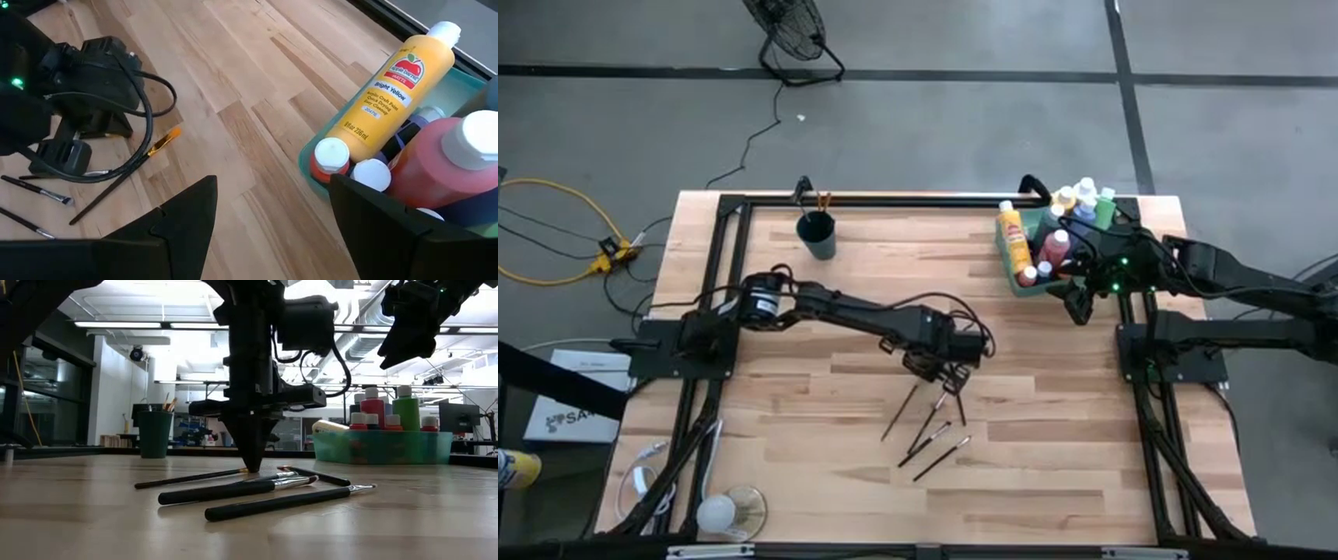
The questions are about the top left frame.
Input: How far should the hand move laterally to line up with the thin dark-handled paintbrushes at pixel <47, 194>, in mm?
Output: 295 mm left
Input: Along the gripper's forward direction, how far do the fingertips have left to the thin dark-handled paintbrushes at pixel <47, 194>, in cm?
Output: Approximately 19.8 cm
